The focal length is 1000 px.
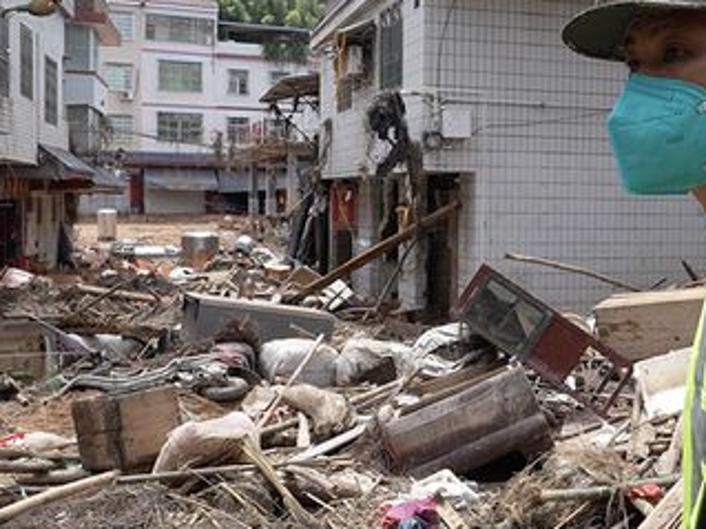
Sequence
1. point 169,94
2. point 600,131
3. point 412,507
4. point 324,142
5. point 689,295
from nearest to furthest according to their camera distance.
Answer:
point 412,507, point 689,295, point 600,131, point 324,142, point 169,94

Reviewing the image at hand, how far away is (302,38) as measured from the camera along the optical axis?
2260 inches

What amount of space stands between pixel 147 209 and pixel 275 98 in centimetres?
2760

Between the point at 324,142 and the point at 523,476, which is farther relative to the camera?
the point at 324,142

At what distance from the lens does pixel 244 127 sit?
50.8 meters

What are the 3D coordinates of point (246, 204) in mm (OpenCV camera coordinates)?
(-5562, -3191, 54602)

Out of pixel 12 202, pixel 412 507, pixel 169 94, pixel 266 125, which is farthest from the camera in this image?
pixel 169 94

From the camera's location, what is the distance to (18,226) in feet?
96.4

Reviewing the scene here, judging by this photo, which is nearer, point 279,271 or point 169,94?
point 279,271

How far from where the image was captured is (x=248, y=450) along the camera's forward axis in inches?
267

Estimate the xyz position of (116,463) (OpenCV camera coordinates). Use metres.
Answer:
(-1.55, 1.32, 6.93)

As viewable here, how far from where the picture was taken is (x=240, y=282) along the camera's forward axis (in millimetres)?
20794

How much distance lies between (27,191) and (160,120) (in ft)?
80.3

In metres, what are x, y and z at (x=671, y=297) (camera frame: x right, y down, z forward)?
(3.11, 0.33, 9.54)

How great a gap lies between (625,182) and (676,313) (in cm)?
787

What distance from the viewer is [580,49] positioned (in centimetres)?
198

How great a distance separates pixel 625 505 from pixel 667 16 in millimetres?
4829

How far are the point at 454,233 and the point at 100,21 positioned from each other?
22.9 metres

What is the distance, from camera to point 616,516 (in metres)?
5.97

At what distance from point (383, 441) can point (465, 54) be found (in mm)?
8485

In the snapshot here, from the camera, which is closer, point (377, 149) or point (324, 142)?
point (377, 149)

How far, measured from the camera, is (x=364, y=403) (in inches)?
368

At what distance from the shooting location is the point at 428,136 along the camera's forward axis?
1443 centimetres
